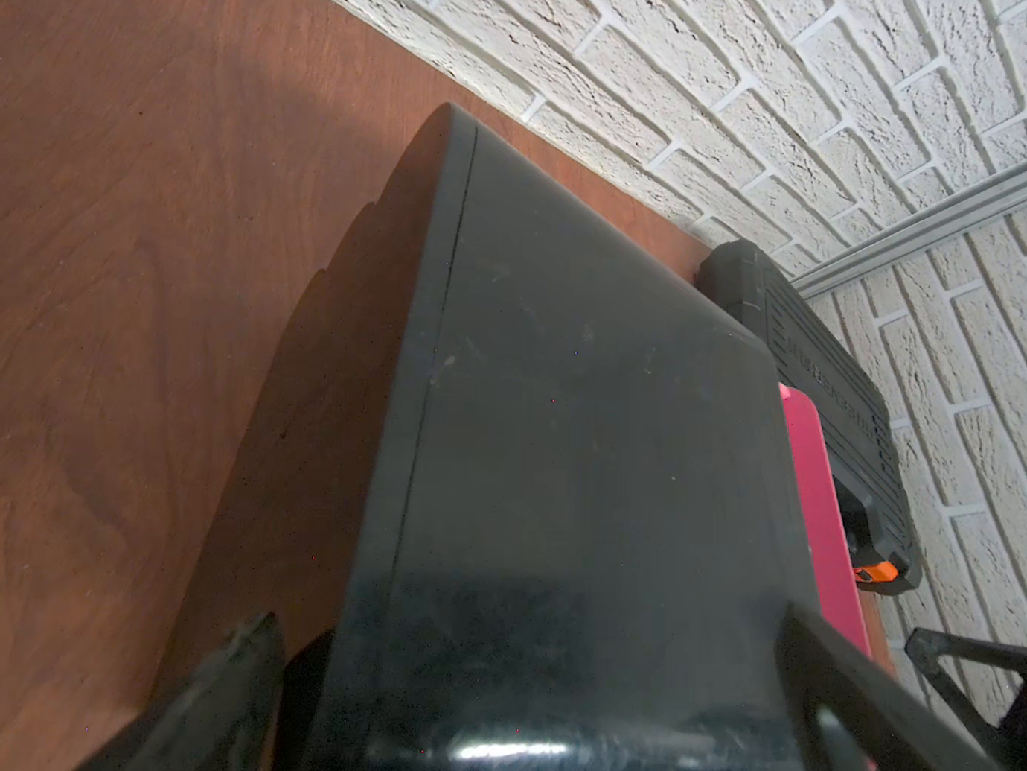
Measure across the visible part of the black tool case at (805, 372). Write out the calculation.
Physical size ≈ 42.4 cm
Edges: (734, 241), (919, 580)
Size in pixels = √((919 − 734)² + (580 − 241)²) = 386 px
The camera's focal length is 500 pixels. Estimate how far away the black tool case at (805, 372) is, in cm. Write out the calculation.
Distance = focal length × physical size / size in pixels = 500 × 42.4 / 386 = 54.9 cm
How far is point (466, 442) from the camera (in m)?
0.111
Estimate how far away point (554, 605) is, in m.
0.111
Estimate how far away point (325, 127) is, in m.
0.352
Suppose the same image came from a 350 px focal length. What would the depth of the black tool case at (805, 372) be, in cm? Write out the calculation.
Distance = focal length × physical size / size in pixels = 350 × 42.4 / 386 = 38.4 cm
